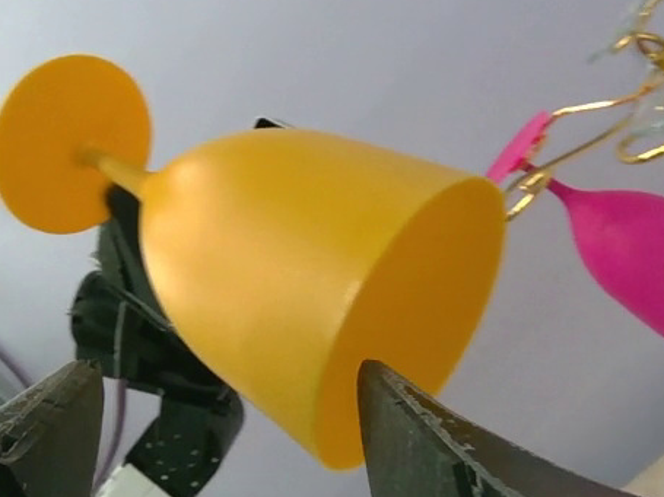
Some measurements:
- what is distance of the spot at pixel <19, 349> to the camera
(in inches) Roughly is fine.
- Around 31in
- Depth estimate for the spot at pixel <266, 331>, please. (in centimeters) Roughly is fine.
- Around 14cm
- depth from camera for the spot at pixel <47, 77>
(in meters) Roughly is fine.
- Around 0.23m
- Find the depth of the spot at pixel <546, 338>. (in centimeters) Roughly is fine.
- Around 72cm
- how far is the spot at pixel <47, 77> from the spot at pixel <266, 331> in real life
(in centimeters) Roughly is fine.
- Around 15cm
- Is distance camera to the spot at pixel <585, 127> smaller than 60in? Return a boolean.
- True
